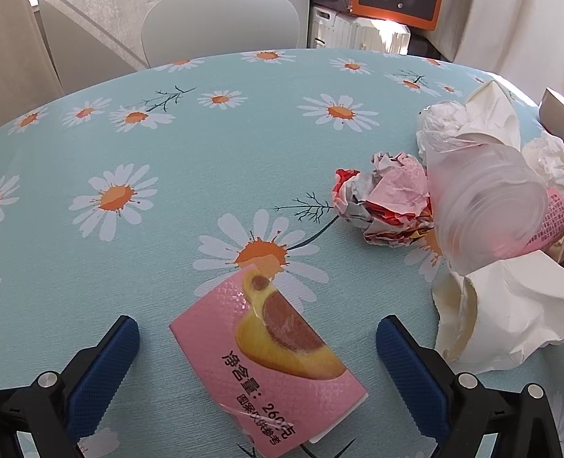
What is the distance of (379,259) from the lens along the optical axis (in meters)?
0.139

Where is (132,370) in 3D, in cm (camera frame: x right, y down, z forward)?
(-6.0, 5.8, 9.7)

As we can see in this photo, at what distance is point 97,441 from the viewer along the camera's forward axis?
0.074 m

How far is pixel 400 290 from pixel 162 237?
4.74 inches

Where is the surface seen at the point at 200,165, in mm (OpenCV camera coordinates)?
(-50, -40, 173)

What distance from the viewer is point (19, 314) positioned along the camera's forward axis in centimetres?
10.0

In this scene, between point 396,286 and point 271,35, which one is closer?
point 396,286

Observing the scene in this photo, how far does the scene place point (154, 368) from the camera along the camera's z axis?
9.9cm

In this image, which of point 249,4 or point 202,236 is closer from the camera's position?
point 202,236

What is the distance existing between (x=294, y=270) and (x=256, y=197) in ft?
0.161

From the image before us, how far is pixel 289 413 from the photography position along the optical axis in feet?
0.251

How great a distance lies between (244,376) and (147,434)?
0.051m

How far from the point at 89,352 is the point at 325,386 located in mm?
78

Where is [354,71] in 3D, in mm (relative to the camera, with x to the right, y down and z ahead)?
(87, -182, 294)

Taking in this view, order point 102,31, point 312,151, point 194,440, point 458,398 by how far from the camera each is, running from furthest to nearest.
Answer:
point 102,31
point 312,151
point 194,440
point 458,398

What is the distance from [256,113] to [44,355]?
0.215 meters

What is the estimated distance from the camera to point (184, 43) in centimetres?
55.8

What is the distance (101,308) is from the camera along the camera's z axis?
0.111 m

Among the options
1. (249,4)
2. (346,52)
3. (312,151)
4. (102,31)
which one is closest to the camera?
(312,151)

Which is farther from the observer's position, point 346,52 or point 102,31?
point 102,31

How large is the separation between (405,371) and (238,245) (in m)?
0.093

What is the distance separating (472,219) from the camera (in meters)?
0.095

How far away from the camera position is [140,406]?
0.088 metres
